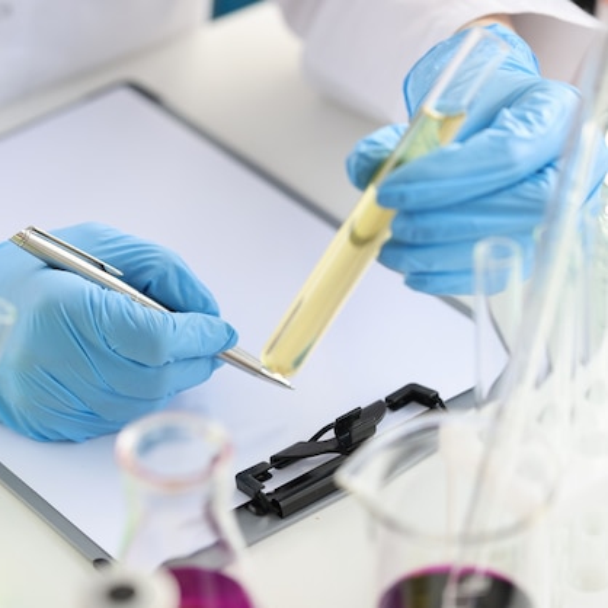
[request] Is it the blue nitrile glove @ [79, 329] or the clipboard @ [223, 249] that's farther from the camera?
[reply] the clipboard
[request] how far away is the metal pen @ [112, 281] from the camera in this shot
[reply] 82.9 cm
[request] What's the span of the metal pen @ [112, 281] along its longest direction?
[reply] 12.9 cm
